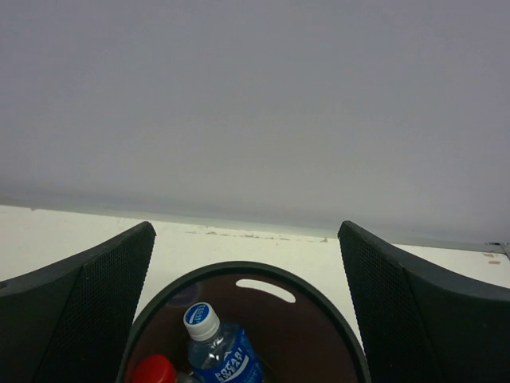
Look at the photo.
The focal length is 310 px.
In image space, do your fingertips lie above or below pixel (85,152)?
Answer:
below
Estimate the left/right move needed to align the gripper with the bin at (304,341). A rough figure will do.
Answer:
right by 5 cm
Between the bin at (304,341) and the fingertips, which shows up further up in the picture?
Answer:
the fingertips
